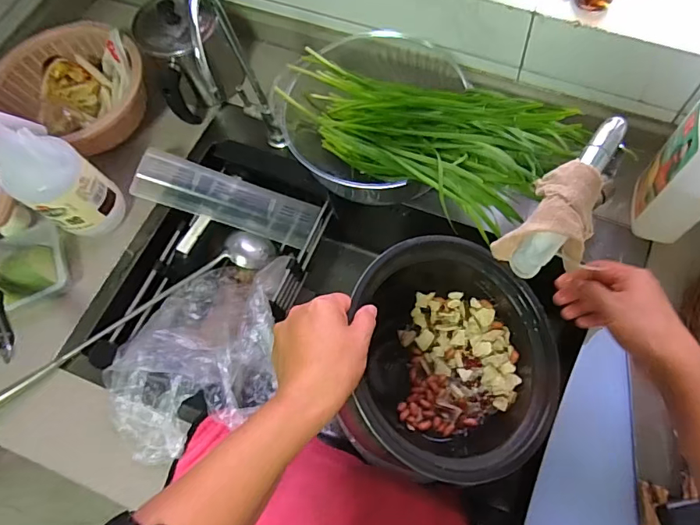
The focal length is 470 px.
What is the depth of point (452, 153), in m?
0.535
